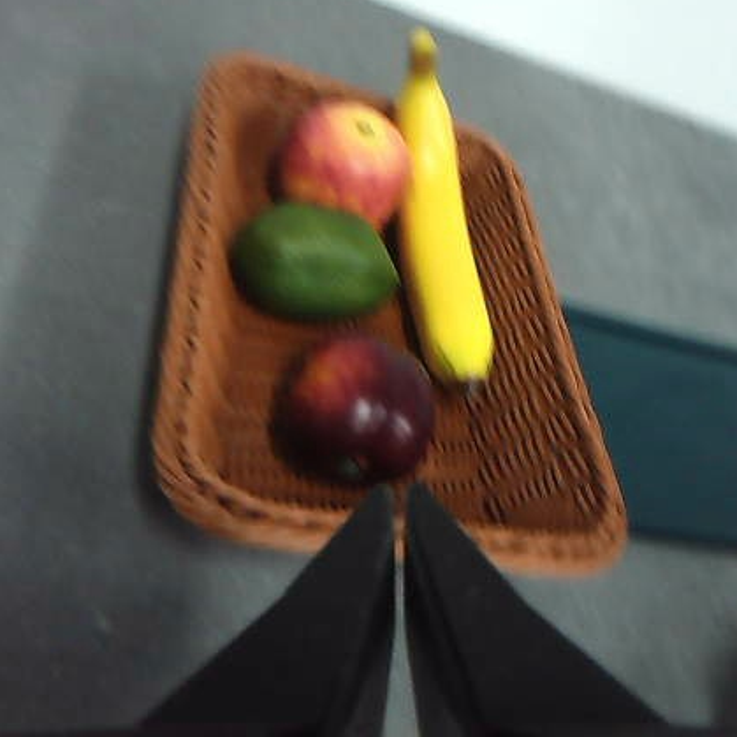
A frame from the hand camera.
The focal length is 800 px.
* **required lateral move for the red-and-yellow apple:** Left
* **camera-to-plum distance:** 0.316 m
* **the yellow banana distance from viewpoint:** 0.429 m
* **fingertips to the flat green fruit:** 0.253 m
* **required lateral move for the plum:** Left
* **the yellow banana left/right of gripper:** Right
